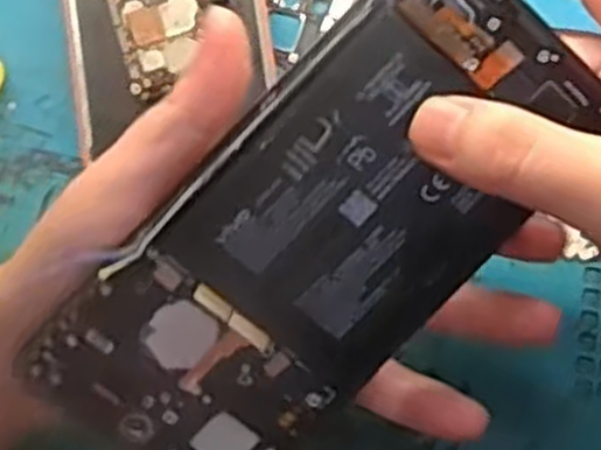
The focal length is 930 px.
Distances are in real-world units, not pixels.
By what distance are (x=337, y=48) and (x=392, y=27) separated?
1.5 cm

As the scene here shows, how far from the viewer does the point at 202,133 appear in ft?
0.83

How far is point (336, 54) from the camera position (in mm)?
239

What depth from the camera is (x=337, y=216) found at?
252 millimetres

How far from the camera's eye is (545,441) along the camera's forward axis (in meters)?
0.33

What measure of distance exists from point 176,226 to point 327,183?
4.0cm

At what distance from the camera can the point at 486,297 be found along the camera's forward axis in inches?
10.72

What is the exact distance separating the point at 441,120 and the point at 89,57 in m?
0.18

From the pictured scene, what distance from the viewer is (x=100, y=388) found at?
0.27 meters

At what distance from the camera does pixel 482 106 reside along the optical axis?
231mm

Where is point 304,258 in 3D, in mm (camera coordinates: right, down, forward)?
(2, 9, 256)

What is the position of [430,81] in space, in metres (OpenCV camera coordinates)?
(0.034, -0.038, 0.240)

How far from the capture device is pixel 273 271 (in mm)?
257

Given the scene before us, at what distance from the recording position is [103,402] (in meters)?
0.28

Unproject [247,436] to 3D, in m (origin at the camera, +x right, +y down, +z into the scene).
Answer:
(-0.014, 0.060, 0.282)

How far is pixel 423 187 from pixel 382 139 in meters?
0.02

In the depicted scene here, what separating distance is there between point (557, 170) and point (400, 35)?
55 millimetres

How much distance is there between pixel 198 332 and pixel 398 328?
0.179 ft
